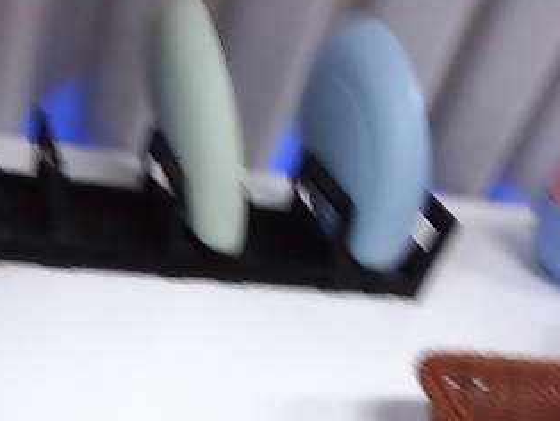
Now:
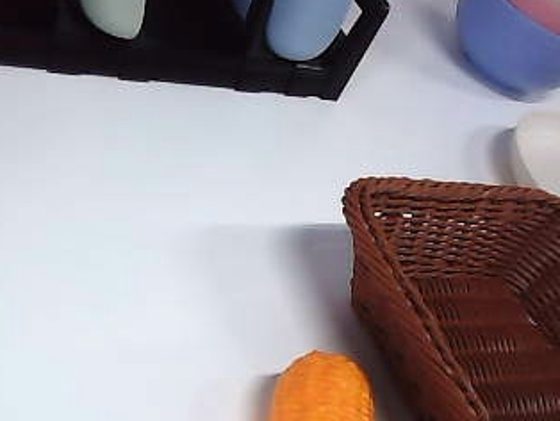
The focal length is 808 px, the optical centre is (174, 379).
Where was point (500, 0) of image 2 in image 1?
out of view
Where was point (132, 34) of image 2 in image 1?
[234, 251]
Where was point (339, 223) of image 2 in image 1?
[418, 395]
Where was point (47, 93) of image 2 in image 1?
[160, 293]
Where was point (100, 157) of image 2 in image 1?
[203, 340]
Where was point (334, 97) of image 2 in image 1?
[412, 296]
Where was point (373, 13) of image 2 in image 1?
[442, 227]
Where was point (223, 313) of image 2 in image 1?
out of view
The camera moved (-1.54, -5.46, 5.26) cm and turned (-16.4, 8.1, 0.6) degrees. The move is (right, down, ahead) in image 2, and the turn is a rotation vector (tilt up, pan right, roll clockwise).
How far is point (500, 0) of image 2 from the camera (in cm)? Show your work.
Match in image 1: out of view, so can't triangulate
Estimated depth ≈ 71.2 cm
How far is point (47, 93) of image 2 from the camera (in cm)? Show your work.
Match in image 1: (160, 293)
Lens distortion: small
With the camera's turn undone = (160, 293) rotated by (16.4, -8.1, -0.6) degrees = (36, 42)
Parallax in y = 42 - 93 = -51 px
Pixels from centre = 42 - 379 = -337 px
Depth = (focal length * move down - pixels from centre * move ahead) / parallax = (808 * (-5.46) - (-337) * 5.26) / (-51) = (-4411.68 - (-1772.62)) / (-51) = -2639.06 / (-51) = 51.7 cm
